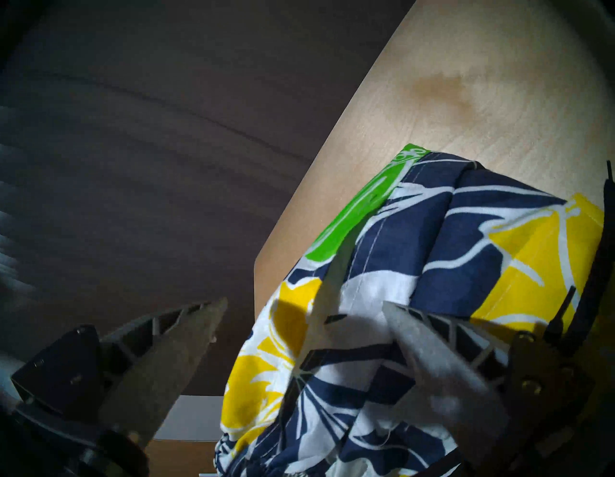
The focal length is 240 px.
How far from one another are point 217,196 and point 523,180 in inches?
39.04

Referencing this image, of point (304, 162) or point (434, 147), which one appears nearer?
point (434, 147)

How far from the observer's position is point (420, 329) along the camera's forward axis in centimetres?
8.3

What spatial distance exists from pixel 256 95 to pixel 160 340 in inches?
32.86

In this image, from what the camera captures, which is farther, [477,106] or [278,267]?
[278,267]

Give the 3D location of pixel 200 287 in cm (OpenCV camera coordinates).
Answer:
(-62.9, 30.9, 139.0)

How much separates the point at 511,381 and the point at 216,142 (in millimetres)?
929

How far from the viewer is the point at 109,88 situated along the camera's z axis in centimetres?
61.2

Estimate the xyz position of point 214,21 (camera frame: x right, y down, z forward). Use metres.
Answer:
(-0.256, -0.613, 0.553)

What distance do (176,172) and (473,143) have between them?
95.7cm

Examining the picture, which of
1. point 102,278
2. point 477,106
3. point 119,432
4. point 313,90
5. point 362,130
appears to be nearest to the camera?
point 119,432

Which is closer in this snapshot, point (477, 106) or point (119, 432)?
point (119, 432)

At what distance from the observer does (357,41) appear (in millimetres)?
645

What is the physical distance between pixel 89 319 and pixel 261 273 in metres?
1.962

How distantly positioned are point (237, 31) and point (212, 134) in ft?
1.113

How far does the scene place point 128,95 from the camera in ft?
2.117

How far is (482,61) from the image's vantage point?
0.144 metres

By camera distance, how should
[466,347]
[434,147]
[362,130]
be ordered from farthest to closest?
[362,130]
[434,147]
[466,347]

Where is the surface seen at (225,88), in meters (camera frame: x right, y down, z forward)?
(-0.251, -0.474, 0.696)

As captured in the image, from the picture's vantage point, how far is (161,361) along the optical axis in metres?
0.062

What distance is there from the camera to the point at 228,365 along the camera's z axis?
1.926m

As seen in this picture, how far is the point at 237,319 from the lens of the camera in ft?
5.672

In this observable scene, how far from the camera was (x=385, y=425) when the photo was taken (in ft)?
0.305
